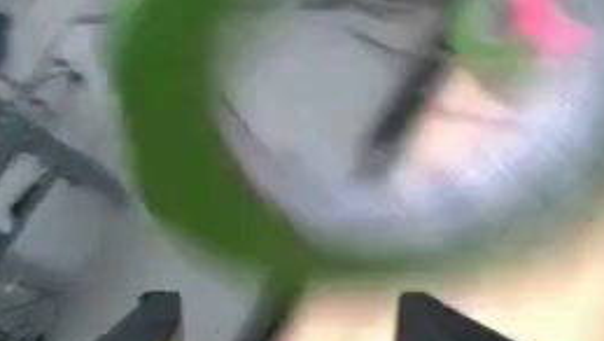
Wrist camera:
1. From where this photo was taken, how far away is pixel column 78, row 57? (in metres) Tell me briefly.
The range from the camera to pixel column 78, row 57 is 4.248 m.
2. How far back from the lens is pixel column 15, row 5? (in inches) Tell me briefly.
Measured from the camera, pixel column 15, row 5 is 171.6 in away.
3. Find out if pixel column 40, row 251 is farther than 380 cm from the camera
No
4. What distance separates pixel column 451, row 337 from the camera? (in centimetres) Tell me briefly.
Measured from the camera, pixel column 451, row 337 is 9.0 cm away.
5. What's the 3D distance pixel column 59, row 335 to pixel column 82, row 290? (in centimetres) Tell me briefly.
Straight-line distance, pixel column 59, row 335 to pixel column 82, row 290: 18.2 cm.
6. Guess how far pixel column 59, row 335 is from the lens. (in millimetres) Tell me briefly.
Looking through the camera, pixel column 59, row 335 is about 2630 mm away.
